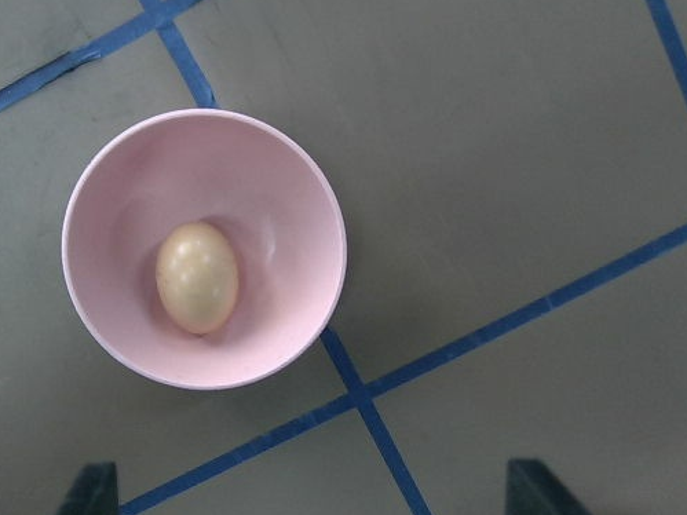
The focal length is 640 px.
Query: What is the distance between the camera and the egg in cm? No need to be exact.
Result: 32 cm
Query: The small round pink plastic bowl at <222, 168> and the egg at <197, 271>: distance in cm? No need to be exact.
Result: 6 cm
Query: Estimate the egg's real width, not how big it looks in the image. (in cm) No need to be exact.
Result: 4 cm
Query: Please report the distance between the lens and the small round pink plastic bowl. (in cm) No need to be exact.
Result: 34 cm
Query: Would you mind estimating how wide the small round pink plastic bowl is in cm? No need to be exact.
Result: 13 cm
